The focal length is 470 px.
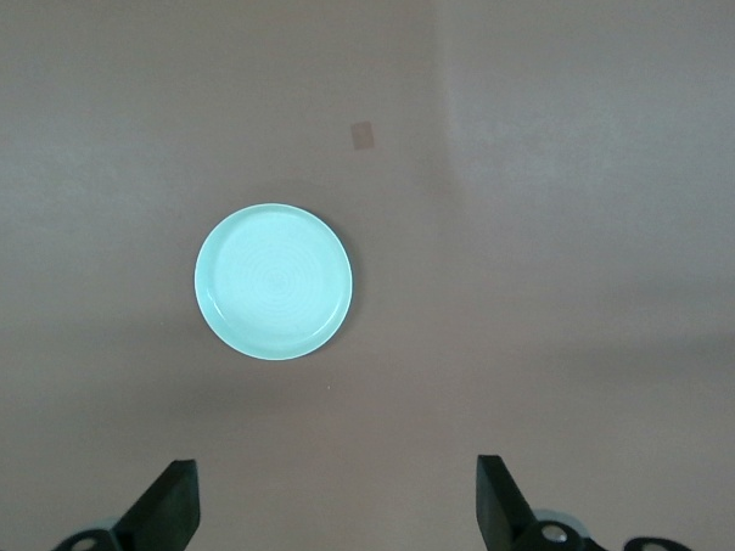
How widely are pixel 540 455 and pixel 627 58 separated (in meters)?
0.483

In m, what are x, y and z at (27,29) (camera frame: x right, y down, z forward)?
(-0.383, -0.276, 0.536)

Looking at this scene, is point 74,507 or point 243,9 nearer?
point 243,9

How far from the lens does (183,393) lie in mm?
582

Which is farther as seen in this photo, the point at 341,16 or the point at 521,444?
the point at 521,444

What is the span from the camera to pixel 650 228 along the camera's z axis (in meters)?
0.554

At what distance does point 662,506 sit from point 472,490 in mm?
248

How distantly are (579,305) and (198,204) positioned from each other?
470 millimetres

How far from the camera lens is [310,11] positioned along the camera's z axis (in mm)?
532

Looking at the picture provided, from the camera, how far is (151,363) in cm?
57.8

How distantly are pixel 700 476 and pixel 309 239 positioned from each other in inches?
22.75

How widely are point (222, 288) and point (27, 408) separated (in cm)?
29.6

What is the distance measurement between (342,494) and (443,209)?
1.245ft

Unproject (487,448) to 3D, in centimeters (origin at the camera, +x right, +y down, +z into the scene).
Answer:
(15.1, 21.8, 58.6)

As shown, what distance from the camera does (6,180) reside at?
0.554m

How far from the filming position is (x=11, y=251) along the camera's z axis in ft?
1.848

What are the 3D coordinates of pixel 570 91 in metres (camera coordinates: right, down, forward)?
(0.231, -0.210, 0.540)

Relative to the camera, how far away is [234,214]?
550 millimetres

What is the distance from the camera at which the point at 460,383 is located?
1.898ft

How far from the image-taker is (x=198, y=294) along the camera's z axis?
55.7cm
